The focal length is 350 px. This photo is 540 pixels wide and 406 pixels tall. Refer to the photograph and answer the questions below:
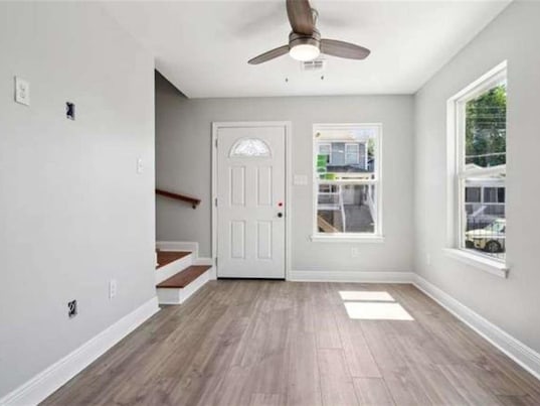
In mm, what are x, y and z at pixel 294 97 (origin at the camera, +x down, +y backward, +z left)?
(-1361, -4469, -314)

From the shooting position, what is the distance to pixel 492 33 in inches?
99.2

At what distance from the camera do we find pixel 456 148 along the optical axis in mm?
3243

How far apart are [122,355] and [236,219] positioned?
2.41 metres

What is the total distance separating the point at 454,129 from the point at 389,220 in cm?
148

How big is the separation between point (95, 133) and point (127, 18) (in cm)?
92

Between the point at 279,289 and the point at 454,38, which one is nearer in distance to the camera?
the point at 454,38

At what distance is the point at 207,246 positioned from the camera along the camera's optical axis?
461 centimetres

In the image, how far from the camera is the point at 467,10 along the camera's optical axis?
7.90 feet

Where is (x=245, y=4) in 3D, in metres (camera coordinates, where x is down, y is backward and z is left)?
(-1.36, -2.40, 0.16)

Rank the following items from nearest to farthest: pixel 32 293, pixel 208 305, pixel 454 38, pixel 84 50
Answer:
pixel 32 293 < pixel 84 50 < pixel 454 38 < pixel 208 305

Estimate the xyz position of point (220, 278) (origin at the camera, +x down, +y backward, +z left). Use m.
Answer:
(0.99, -4.58, 0.64)

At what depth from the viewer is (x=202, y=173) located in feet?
15.1

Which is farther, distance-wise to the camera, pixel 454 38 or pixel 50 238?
pixel 454 38

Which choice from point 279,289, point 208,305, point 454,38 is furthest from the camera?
point 279,289

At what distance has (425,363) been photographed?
86.2 inches

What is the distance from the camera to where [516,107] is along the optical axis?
87.7 inches

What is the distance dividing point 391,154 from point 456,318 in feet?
6.99

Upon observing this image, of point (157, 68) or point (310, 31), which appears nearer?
point (310, 31)

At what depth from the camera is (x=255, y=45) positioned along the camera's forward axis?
3.00 meters

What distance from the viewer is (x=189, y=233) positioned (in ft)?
15.2

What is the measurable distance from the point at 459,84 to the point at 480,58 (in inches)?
14.6

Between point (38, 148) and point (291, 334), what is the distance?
2.06 metres
